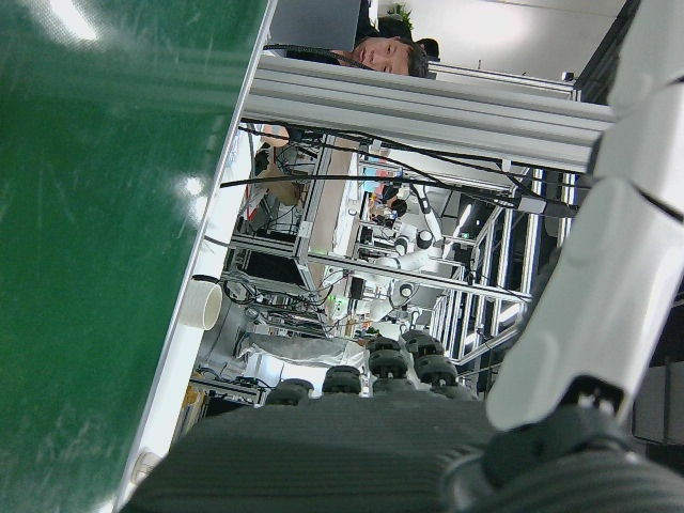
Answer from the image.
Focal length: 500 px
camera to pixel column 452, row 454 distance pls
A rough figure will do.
11 cm.
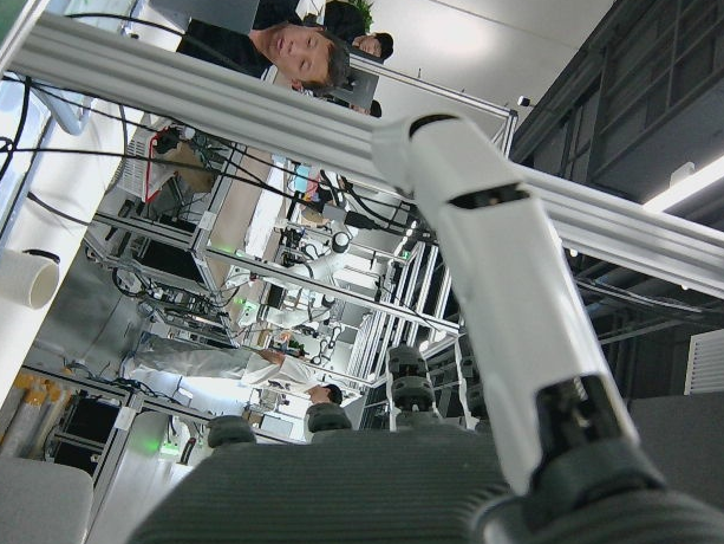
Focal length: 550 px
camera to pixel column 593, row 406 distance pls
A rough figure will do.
11 cm.
